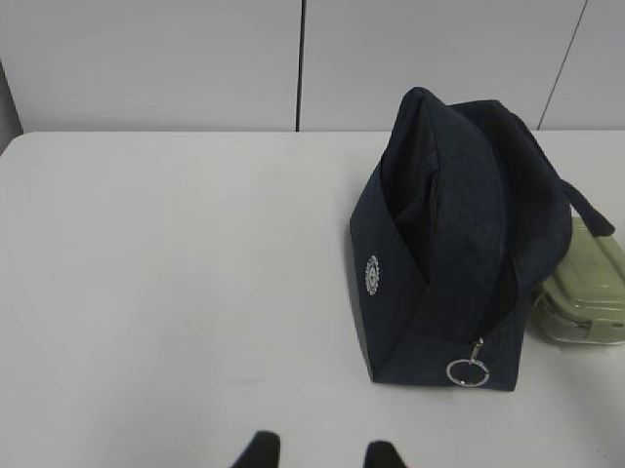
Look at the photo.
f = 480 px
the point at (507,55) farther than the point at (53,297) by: 23 centimeters
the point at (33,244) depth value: 51 centimeters
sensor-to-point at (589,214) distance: 34 centimeters
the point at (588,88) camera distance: 74 centimeters
